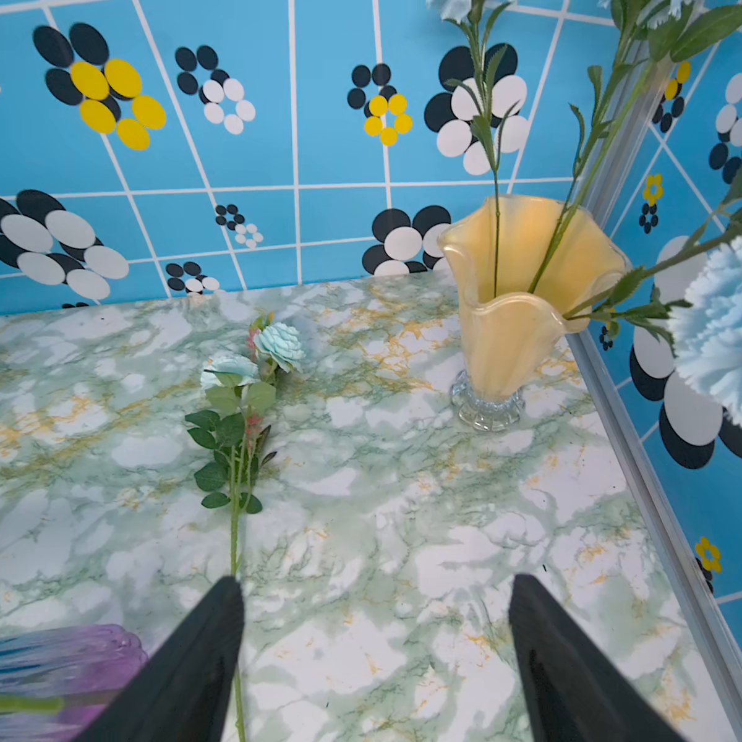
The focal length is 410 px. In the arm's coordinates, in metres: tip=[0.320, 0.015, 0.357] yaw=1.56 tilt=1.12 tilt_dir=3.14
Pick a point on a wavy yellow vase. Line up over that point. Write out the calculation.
Wavy yellow vase: pixel (512, 326)
Where the gripper would land: (374, 680)
Gap right in the picture ≈ 0.114 m
Gap up in the picture ≈ 0.211 m
Picture right, in the arm's axes = (cos(yaw), sin(yaw)) = (cos(1.56), sin(1.56)) = (0.011, 1.000)
Picture up, in the arm's axes = (-sin(yaw), cos(yaw)) = (-1.000, 0.011)
Move = gap right × picture right + gap up × picture up = 0.114 × (0.011, 1.000) + 0.211 × (-1.000, 0.011) = (-0.210, 0.116) m
Target = tip + move = (0.320, 0.015) + (-0.210, 0.116) = (0.110, 0.131) m
Distance to move = √((-0.210)² + 0.116²) = 0.240 m
Lined up before the move (within 0.02 m)? 0.240 ≥ 0.02, so no
